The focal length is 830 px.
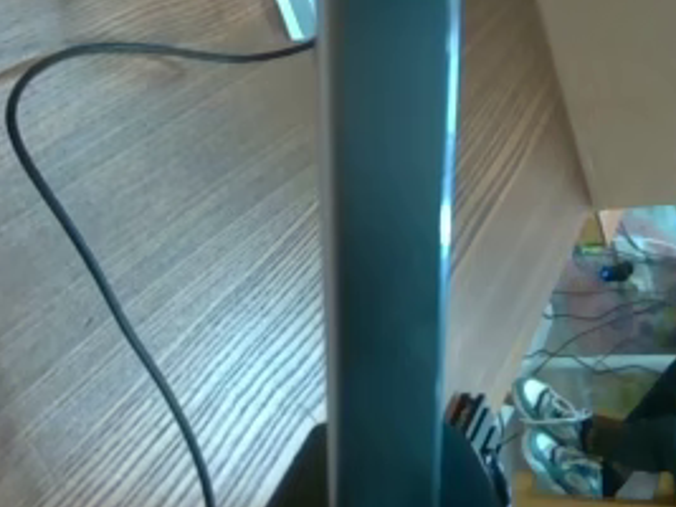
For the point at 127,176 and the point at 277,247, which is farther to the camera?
the point at 277,247

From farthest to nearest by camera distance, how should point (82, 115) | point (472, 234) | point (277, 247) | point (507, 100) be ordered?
point (507, 100), point (472, 234), point (277, 247), point (82, 115)

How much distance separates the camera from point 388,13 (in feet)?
0.170

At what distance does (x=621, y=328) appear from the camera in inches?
93.61

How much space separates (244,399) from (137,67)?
187 mm

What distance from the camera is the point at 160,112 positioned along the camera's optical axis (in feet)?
1.384

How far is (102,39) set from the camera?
0.394 meters

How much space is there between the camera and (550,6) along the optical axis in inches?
33.11

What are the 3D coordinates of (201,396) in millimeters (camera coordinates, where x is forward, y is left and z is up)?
(440, 70, -73)

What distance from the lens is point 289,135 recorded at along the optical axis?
0.504 m

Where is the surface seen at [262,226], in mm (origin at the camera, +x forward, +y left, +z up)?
(480, 43, 16)

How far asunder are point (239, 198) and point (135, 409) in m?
0.128

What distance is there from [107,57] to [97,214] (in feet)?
0.249

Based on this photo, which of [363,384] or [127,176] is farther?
[127,176]

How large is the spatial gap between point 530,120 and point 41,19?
554 millimetres

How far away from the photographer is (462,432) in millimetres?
637

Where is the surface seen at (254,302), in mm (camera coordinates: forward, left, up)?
(474, 46, -27)

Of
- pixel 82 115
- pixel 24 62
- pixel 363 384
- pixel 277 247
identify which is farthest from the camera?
pixel 277 247

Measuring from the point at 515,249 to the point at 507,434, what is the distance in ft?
3.786

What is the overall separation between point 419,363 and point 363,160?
17 millimetres

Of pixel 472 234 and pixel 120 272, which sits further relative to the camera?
pixel 472 234

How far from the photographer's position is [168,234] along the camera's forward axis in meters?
0.423

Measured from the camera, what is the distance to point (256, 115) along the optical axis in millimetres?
481
